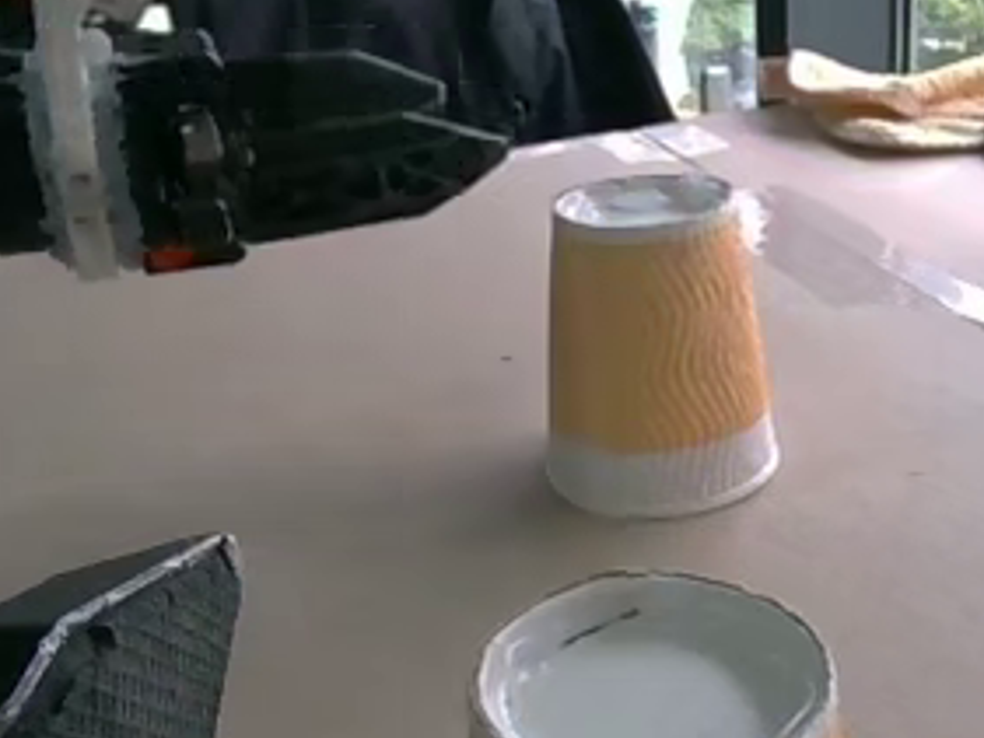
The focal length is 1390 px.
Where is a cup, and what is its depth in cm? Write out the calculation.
Location: (663, 417)
Edges: (663, 176), (663, 515)
Size in pixels = 515 - 176 = 339 px
Actual size ≈ 9.8 cm
Depth = focal length * actual size / size in pixels = 1390 * 9.8 / 339 = 40.2 cm
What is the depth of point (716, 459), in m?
0.392
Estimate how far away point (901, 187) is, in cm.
66.7
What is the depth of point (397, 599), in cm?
36.9
